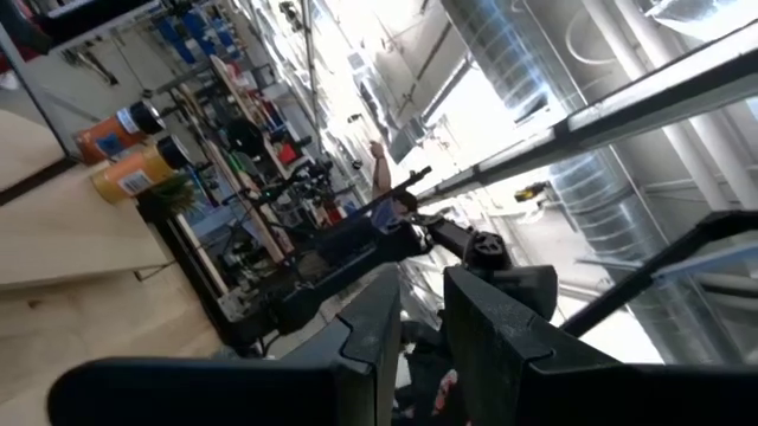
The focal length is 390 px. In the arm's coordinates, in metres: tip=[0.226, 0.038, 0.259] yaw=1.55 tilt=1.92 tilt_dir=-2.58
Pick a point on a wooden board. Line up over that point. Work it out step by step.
Wooden board: at (75, 323)
Where the gripper would land: below the picture
Error right in the picture ≈ -0.177 m
Error up in the picture ≈ 0.286 m
Picture right, in the arm's axes = (cos(yaw), sin(yaw)) = (cos(1.55), sin(1.55)) = (0.021, 1.000)
Picture up, in the arm's axes = (-sin(yaw), cos(yaw)) = (-1.000, 0.021)
Move = error right · picture right + error up · picture up = -0.177 · (0.021, 1.000) + 0.286 · (-1.000, 0.021) = (-0.290, -0.171) m
New position = tip + move = (0.226, 0.038) + (-0.290, -0.171) = (-0.064, -0.133) m
Length of the move = √((-0.290)² + (-0.171)²) = 0.337 m
Lined up to begin with (within 0.02 m)? 0.337 ≥ 0.02, so no
